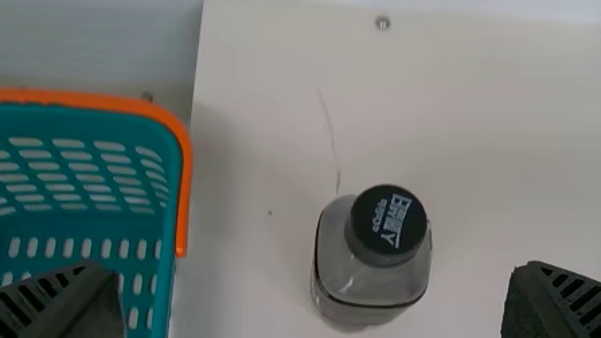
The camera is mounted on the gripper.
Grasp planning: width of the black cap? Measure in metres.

Approximately 0.037 m.

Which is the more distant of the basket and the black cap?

The basket.

